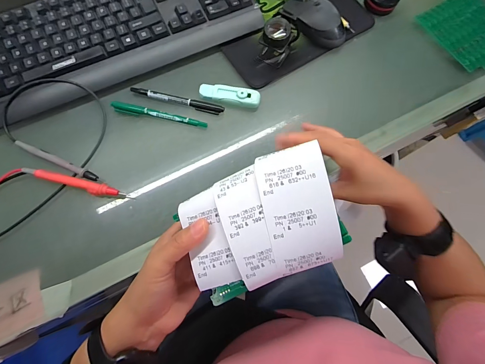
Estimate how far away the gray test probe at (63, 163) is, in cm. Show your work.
Edges: (14, 143), (102, 181)
Real size across the line of sight: about 12.8 cm
Size in the image = sqrt((102 - 14)^2 + (181 - 143)^2) = 96 px
Focal length: about 270 px
Distance from the camera = focal length * real size / size in the image = 270 * 12.8 / 96 = 36.0 cm
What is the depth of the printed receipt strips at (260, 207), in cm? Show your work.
Edges: (189, 252), (336, 208)
Real size across the line of sight: about 13.4 cm
Size in the image = sqrt((336 - 189)^2 + (252 - 208)^2) = 153 px
Distance from the camera = focal length * real size / size in the image = 270 * 13.4 / 153 = 23.6 cm
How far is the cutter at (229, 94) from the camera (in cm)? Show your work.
Edges: (198, 89), (260, 100)
Real size across the line of sight: about 9.1 cm
Size in the image = sqrt((260 - 198)^2 + (100 - 89)^2) = 63 px
Distance from the camera = focal length * real size / size in the image = 270 * 9.1 / 63 = 39.0 cm
